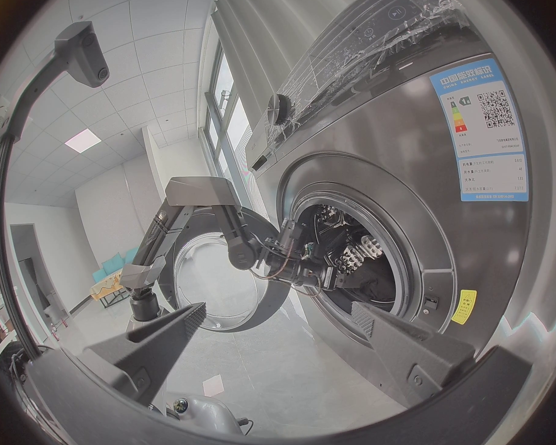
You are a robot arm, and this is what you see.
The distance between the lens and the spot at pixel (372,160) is 15.8 cm.
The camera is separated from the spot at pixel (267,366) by 52.5 cm.
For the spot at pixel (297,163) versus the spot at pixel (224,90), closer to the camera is the spot at pixel (297,163).
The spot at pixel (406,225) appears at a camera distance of 15.3 cm.
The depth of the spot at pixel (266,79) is 77.1 cm.
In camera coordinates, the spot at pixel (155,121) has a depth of 229.8 cm.
